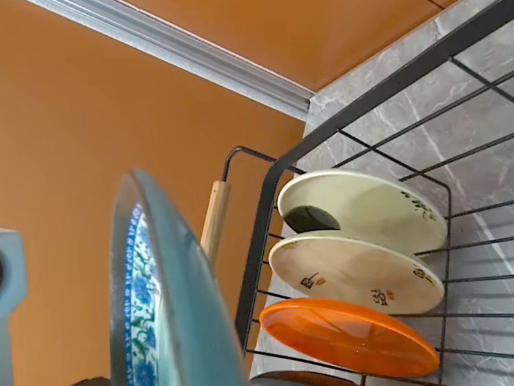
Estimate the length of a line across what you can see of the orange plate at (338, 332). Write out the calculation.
Actual size ≈ 14.3 cm
Edge pixels: (263, 309), (438, 363)
Apparent size = √((438 - 263)² + (363 - 309)²) = 183 px
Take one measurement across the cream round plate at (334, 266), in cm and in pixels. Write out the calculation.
Actual size ≈ 14.8 cm
Edge pixels: (271, 252), (443, 291)
Apparent size = √((443 - 271)² + (291 - 252)²) = 176 px
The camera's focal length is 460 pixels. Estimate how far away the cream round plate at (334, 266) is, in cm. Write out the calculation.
Depth = focal length × actual size / apparent size = 460 × 14.8 / 176 = 38.7 cm
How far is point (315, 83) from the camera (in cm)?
82.5
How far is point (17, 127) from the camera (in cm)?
68.8
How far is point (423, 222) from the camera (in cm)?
38.6
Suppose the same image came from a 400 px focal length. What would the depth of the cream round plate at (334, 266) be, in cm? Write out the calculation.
Depth = focal length × actual size / apparent size = 400 × 14.8 / 176 = 33.6 cm
